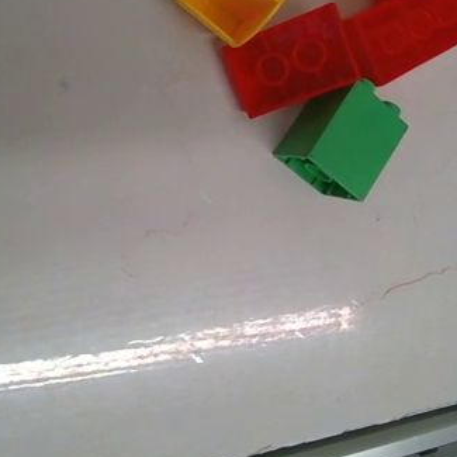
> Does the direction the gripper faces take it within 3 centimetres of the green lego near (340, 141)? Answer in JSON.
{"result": false}
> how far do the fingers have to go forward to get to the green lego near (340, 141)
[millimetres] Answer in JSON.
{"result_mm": 130}
